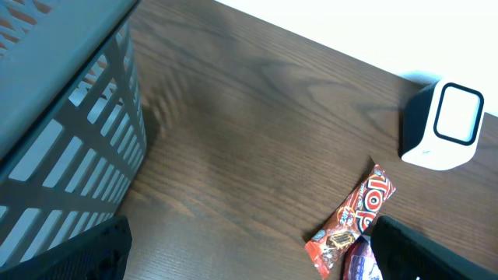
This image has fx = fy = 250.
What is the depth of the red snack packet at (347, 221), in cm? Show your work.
Real size ≈ 16.0 cm
Edge pixels: (314, 262), (385, 175)
Apparent size = √((385 - 314)² + (262 - 175)²) = 112 px
Distance = focal length · real size / apparent size = 250 · 16.0 / 112 = 35.7 cm
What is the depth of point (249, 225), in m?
0.333
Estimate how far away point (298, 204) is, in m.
0.355
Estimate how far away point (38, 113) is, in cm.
6.7
